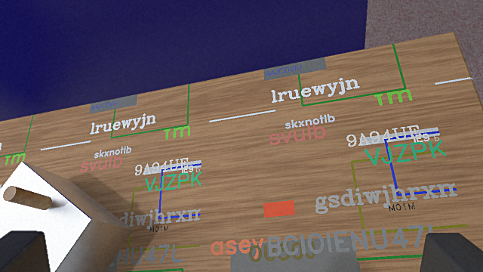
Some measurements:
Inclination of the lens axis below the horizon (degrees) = 61
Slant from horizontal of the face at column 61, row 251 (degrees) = 0
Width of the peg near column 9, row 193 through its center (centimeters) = 0.9
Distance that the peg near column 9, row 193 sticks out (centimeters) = 2.6
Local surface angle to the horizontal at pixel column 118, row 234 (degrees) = 90
